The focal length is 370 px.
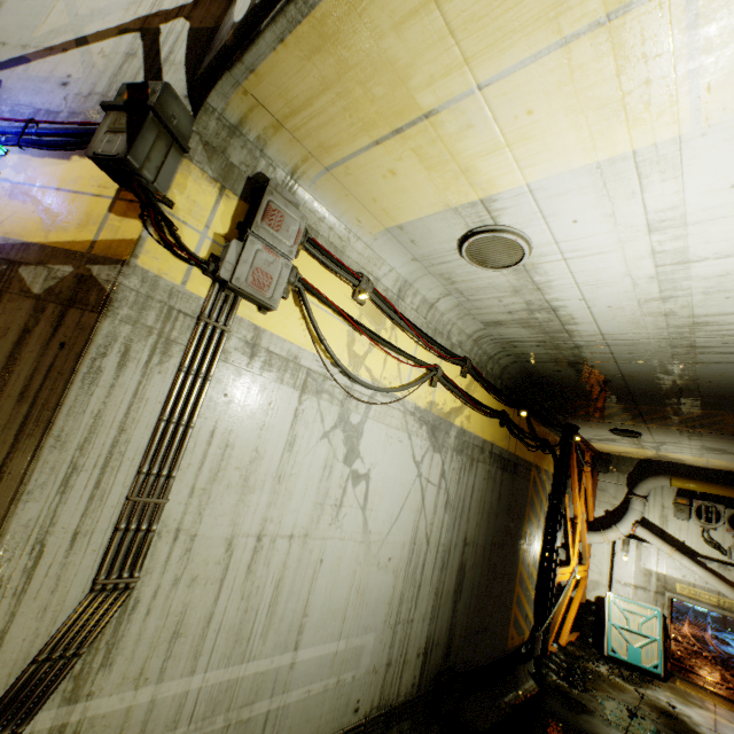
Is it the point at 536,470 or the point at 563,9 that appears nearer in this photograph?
the point at 563,9

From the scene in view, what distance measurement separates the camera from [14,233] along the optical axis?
3.20 m

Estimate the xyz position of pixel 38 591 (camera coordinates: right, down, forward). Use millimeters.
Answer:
(-2340, 1597, 2613)

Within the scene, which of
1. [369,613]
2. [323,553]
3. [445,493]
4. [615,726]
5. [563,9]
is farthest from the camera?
[615,726]

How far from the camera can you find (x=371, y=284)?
4910mm

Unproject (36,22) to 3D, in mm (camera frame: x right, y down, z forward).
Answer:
(-3601, -3751, 3994)

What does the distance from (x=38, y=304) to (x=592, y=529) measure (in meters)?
18.3

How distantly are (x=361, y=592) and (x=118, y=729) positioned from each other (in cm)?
284

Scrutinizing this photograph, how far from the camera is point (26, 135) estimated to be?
136 inches

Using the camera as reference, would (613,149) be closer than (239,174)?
Yes

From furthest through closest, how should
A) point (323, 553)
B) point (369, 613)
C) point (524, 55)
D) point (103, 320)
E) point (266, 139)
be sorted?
1. point (369, 613)
2. point (323, 553)
3. point (266, 139)
4. point (103, 320)
5. point (524, 55)

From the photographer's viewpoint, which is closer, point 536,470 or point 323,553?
point 323,553

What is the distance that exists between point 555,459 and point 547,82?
10583mm

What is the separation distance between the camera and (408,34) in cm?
253

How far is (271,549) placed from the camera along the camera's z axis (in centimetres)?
399

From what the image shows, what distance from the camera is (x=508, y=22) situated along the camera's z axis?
232 centimetres

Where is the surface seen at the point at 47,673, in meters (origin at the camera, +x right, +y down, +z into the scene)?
(-2.30, 2.21, 2.64)

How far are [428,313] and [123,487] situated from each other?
15.3 ft

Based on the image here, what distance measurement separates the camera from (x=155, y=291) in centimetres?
312

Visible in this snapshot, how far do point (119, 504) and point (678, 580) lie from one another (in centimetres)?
1737

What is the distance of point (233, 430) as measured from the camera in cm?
365

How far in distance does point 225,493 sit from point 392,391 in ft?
8.42

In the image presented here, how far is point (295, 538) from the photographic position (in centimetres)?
422
